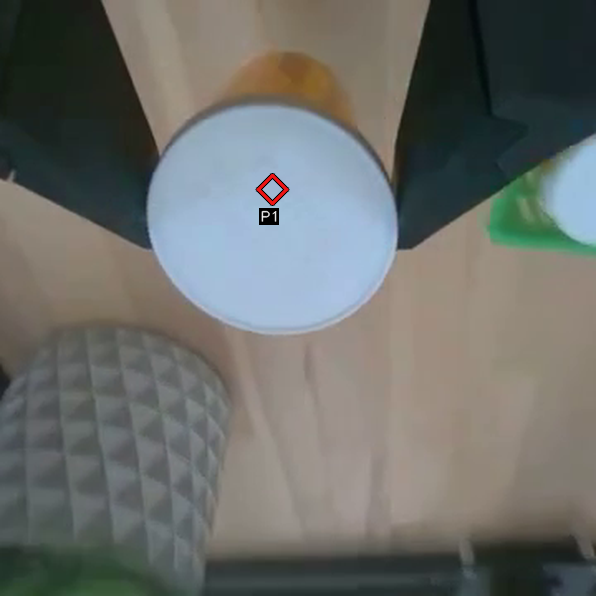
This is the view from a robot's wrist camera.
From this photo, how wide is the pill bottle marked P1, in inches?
1.7 inches

